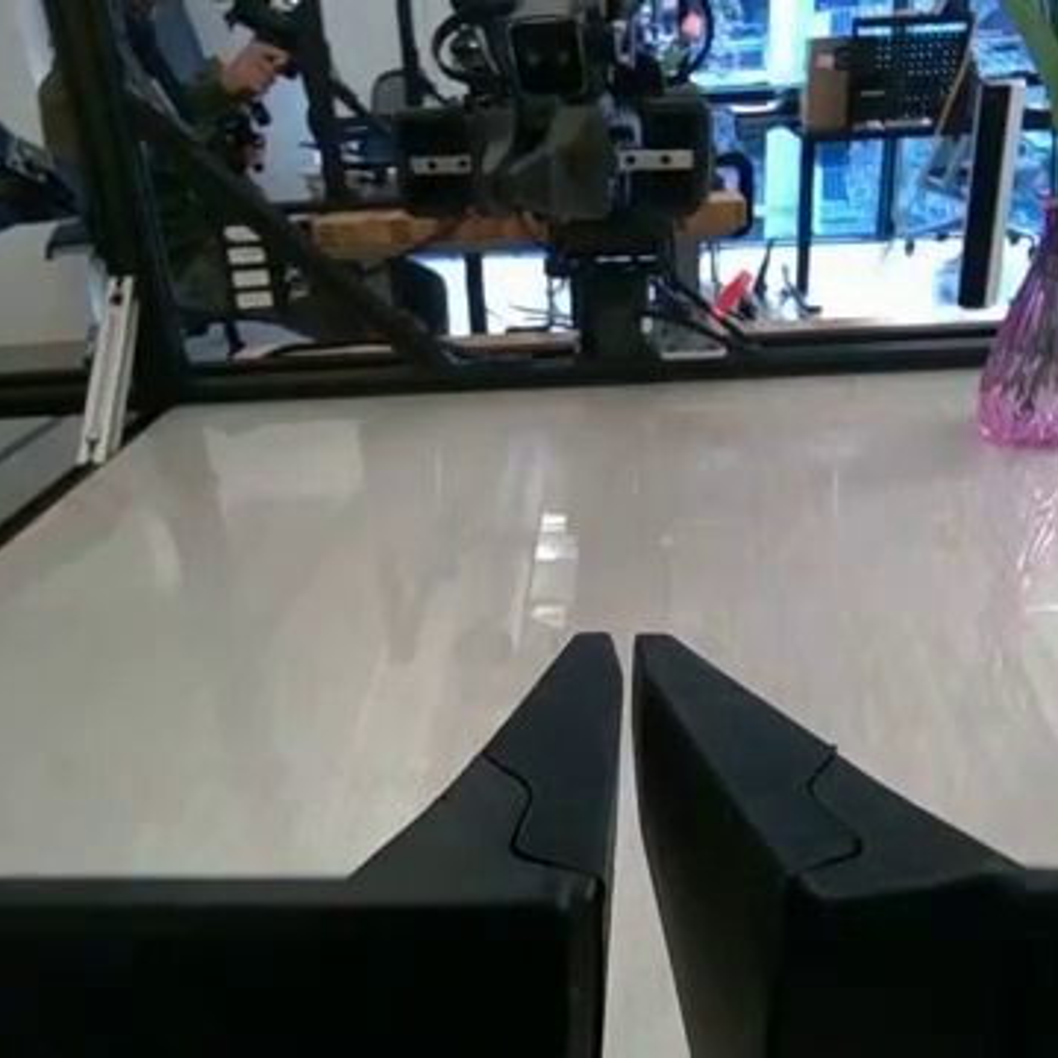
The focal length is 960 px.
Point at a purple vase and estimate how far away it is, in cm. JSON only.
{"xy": [1041, 362], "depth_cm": 58.3}
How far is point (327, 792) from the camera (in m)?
0.338
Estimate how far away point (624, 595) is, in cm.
45.2
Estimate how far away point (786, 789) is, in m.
0.070
